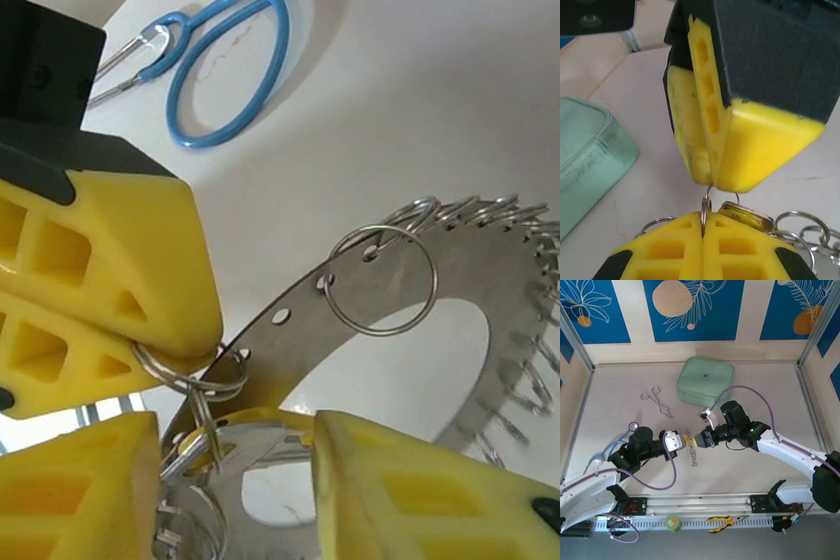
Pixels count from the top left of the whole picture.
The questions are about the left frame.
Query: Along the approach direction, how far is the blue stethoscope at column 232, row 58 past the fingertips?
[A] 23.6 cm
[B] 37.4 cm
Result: [B]
